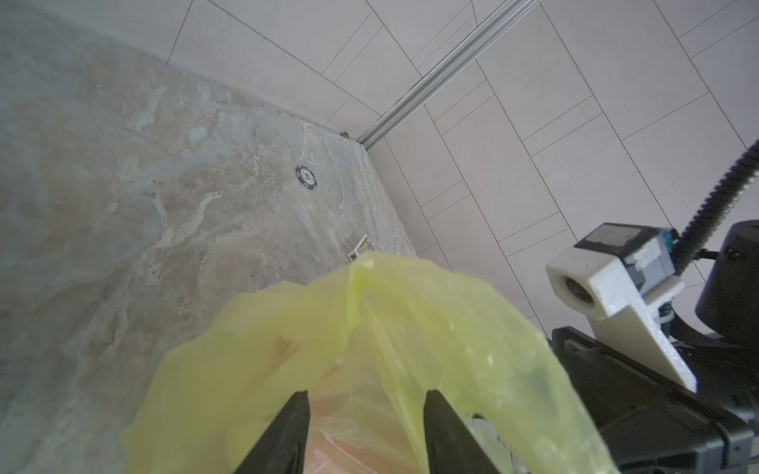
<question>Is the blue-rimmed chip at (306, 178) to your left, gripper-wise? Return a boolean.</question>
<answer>true</answer>
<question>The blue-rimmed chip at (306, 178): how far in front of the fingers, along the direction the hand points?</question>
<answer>roughly 34.0 centimeters</answer>
